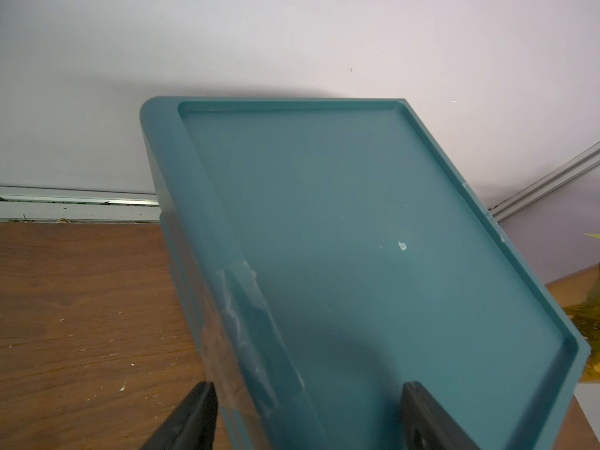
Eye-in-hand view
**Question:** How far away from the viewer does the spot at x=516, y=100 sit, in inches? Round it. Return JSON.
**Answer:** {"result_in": 13}

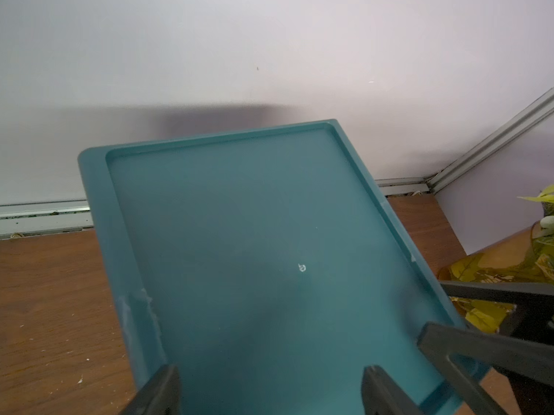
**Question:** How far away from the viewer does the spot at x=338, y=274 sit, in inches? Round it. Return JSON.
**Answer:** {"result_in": 6}

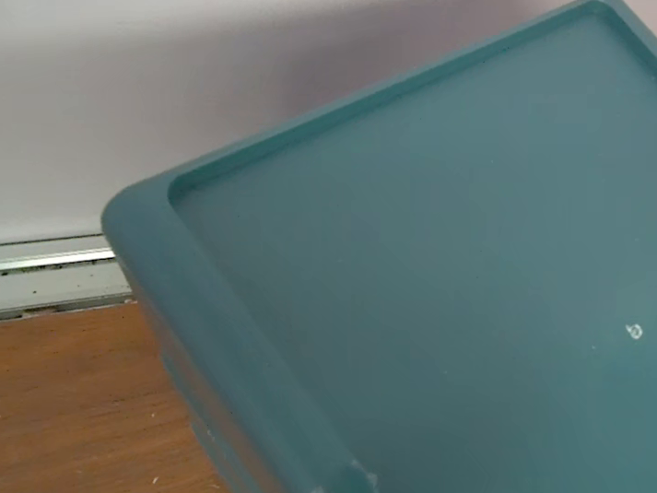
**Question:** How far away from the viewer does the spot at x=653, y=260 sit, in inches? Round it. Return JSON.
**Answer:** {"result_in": 7}

